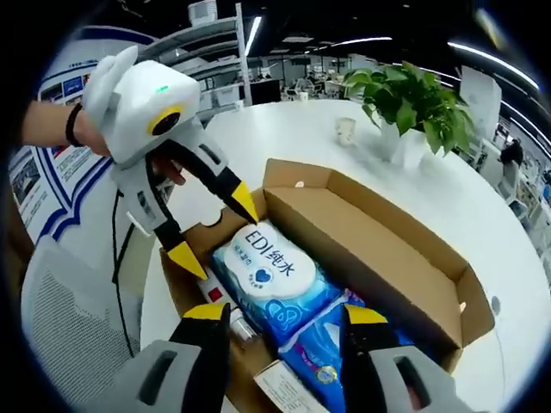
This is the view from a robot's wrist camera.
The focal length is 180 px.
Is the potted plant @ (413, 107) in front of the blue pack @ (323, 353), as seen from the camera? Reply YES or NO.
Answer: NO
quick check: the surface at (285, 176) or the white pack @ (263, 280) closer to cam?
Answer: Looks like the white pack @ (263, 280).
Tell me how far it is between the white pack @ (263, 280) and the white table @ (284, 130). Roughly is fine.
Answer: I get 63 centimetres.
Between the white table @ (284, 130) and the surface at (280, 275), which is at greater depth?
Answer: The white table @ (284, 130), I'd say.
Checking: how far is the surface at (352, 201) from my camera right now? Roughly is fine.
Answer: The surface at (352, 201) sits about 30 centimetres away.
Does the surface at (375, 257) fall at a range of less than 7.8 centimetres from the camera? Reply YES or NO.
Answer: NO
